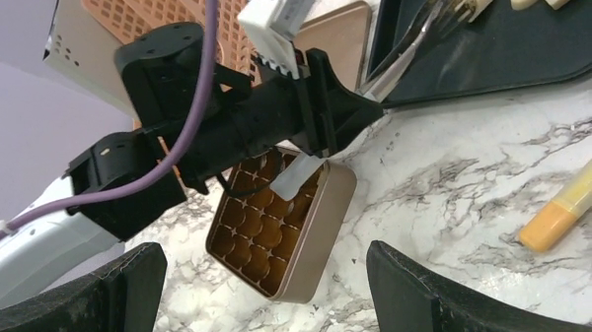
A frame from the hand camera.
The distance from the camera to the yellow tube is 30.6 cm.
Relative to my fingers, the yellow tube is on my right.
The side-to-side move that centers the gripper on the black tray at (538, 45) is 25.3 cm to the right.
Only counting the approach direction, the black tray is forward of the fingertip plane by 26.5 cm.
